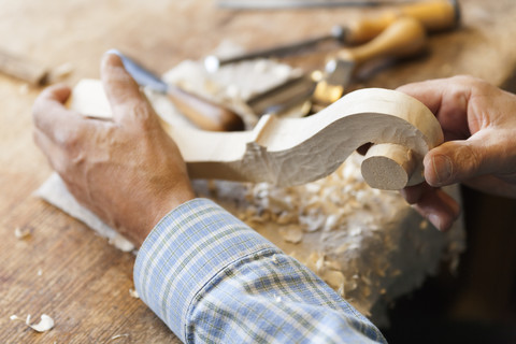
| the unfinished wood scroll seen at column 310, row 140/the chisel seen at column 185, row 100 closer to camera | the unfinished wood scroll |
| width (the unfinished wood scroll seen at column 310, row 140) | 3.4 centimeters |
